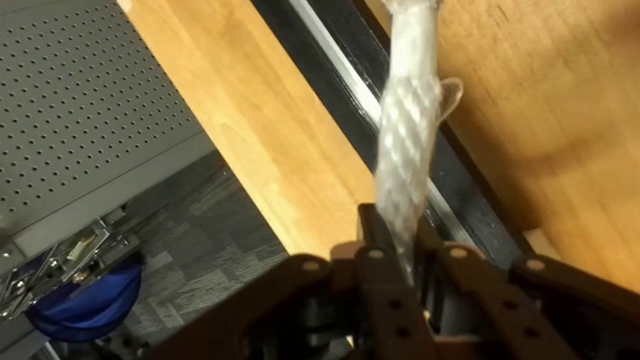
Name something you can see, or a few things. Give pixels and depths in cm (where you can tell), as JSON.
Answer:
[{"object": "board", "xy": [351, 34], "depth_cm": 29.0}, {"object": "rope", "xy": [408, 128]}]

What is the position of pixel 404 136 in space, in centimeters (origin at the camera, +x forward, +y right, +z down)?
(14.7, 2.7, -1.4)

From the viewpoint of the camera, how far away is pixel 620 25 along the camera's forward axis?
0.258 metres

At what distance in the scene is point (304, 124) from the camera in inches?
17.01

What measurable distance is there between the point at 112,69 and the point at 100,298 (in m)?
1.852

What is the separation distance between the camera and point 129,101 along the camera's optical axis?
1.039 meters

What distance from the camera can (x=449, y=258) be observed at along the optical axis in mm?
126

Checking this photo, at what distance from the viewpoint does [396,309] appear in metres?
0.096

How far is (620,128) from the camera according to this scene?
0.922 feet

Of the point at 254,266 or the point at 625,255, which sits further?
the point at 254,266

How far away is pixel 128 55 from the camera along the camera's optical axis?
3.524 ft

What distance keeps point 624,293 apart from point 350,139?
234 millimetres

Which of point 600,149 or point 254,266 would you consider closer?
point 600,149

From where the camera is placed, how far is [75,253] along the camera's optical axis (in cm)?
119.7

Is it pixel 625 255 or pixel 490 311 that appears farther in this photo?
pixel 625 255

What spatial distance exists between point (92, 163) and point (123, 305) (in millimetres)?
1886

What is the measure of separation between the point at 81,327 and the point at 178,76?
2.371 meters

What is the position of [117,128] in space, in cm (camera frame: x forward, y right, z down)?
(99.9, -44.4, -11.4)
